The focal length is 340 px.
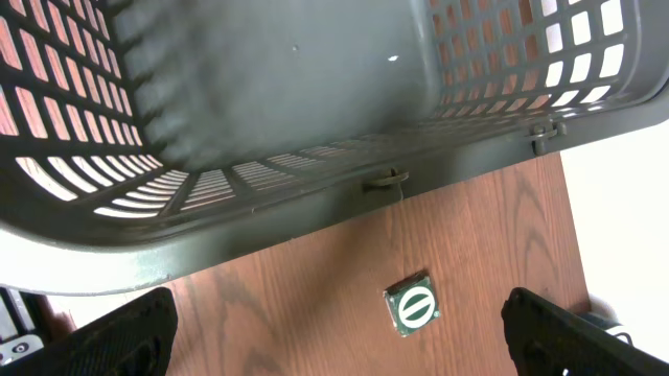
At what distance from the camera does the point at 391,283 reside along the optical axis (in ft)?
1.569

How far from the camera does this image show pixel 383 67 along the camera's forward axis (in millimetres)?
429

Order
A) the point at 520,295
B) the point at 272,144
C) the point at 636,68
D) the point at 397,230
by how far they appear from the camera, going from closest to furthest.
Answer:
the point at 520,295 < the point at 636,68 < the point at 272,144 < the point at 397,230

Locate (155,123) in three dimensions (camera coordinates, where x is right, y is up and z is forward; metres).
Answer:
(-0.187, 0.067, 0.347)

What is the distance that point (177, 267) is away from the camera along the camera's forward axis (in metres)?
0.133

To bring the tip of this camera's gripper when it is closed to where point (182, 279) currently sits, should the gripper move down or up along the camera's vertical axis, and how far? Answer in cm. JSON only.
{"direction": "down", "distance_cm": 6.9}

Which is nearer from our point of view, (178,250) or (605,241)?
(178,250)

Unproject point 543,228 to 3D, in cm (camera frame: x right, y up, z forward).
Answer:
(35.5, -6.7, 57.9)

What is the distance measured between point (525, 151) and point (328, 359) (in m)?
0.379

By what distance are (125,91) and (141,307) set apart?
321 millimetres

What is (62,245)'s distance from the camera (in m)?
0.121

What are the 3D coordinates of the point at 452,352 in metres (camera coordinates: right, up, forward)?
(0.178, -0.252, 0.520)

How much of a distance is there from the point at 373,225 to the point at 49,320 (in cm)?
37.5

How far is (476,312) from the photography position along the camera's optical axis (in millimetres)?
533

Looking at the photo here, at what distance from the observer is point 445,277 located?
1.674 feet

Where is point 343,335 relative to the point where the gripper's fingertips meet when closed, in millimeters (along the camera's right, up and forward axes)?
(10, -164, 361)

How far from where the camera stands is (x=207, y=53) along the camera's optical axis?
1.179ft

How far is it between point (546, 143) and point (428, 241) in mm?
320

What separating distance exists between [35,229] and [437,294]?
48.6cm

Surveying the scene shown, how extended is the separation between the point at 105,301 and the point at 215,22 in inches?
12.65

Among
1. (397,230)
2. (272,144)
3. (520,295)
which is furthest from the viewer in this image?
(397,230)

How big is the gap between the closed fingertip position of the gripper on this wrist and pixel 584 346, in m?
0.058

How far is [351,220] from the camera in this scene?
45.3cm

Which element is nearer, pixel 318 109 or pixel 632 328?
pixel 318 109

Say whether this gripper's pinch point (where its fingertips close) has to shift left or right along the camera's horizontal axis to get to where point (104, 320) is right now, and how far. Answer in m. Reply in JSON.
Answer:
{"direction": "left", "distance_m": 0.052}

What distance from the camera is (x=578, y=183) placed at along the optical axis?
583 millimetres

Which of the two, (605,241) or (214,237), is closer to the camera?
(214,237)
